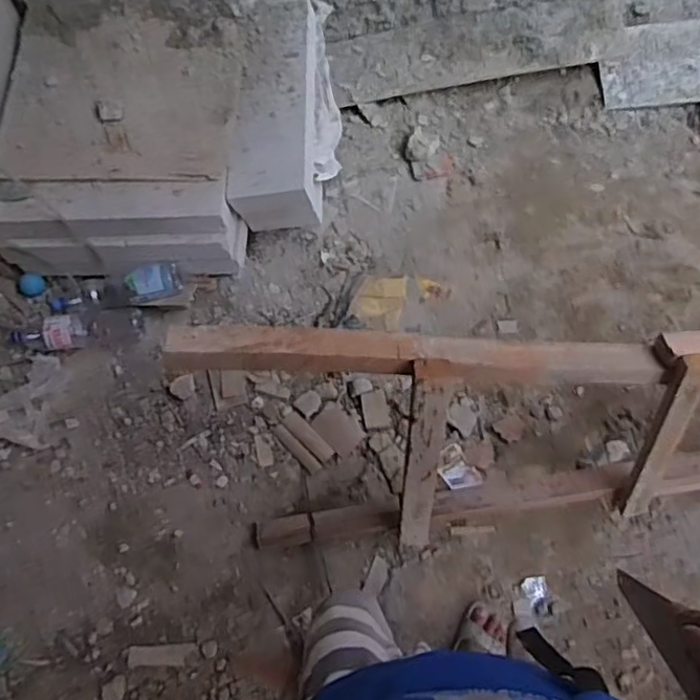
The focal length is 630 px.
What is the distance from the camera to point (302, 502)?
1.46 m

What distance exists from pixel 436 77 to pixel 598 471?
115.8 centimetres

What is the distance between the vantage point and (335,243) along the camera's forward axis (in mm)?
1704

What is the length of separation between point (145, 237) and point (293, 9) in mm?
719

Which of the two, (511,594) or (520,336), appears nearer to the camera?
(511,594)

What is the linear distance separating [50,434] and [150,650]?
573mm

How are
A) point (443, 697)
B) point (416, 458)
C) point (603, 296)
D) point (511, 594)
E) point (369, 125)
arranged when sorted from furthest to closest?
point (369, 125), point (603, 296), point (511, 594), point (416, 458), point (443, 697)

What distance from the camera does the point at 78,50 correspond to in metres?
1.69

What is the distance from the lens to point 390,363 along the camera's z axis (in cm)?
97.2

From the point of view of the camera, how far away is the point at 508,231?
5.449 ft

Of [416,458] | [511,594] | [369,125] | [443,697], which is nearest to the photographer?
[443,697]

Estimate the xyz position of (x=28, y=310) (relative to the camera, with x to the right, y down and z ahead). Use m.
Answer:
(-0.851, -0.104, 1.675)

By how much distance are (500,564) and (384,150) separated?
113.6 centimetres

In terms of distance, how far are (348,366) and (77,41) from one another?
1.33m

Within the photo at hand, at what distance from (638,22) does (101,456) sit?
6.302ft

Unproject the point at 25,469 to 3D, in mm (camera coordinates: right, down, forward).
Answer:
(-798, 295, 1555)

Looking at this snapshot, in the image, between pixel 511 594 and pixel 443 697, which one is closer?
pixel 443 697

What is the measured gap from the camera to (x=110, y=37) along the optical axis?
168.6 cm

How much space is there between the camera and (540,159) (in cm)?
175.0

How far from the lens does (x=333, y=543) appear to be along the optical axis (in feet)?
4.62

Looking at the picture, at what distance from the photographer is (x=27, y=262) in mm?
1655

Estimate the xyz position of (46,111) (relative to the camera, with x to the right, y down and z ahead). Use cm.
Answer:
(-78.7, -61.8, 163.9)

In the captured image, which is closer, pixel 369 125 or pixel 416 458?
pixel 416 458
